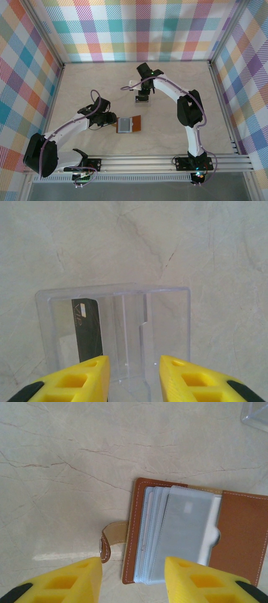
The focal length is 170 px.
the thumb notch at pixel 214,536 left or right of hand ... right
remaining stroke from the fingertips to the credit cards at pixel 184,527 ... 0.064m
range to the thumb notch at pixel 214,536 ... 0.180m
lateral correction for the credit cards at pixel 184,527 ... right
